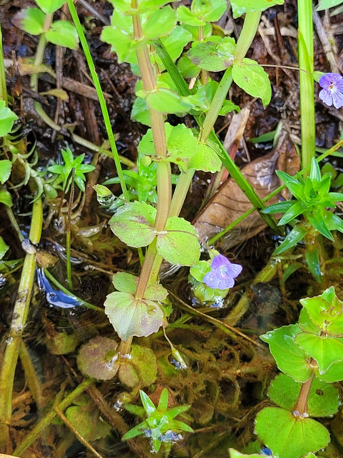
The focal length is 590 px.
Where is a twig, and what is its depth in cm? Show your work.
Location: (215, 320)
Opposite edges: (167, 290), (264, 348)
Apparent size = sqrt((264 - 167)^2 + (348 - 290)^2) = 113 px
Real size ≈ 3.0 cm
Depth = focal length * real size / apparent size = 590 * 3.0 / 113 = 15.7 cm
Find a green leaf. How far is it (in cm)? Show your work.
Location: (315, 398)
Opposite edges: (269, 387), (338, 403)
Apparent size = sqrt((338 - 269)^2 + (403 - 387)^2) = 71 px
Real size ≈ 1.7 cm
Depth = focal length * real size / apparent size = 590 * 1.7 / 71 = 14.1 cm
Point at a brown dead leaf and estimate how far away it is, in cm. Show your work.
Location: (239, 201)
Opposite edges: (206, 239), (292, 146)
Apparent size = sqrt((292 - 206)^2 + (239 - 146)^2) = 127 px
Real size ≈ 3.9 cm
Depth = focal length * real size / apparent size = 590 * 3.9 / 127 = 18.1 cm
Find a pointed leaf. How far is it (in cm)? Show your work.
Location: (288, 352)
Opposite edges: (275, 329), (305, 381)
Apparent size = sqrt((305 - 275)^2 + (381 - 329)^2) = 60 px
Real size ≈ 1.3 cm
Depth = focal length * real size / apparent size = 590 * 1.3 / 60 = 12.8 cm
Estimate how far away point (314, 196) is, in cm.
16.0
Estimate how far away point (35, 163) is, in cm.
17.5
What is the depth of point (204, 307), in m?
0.161
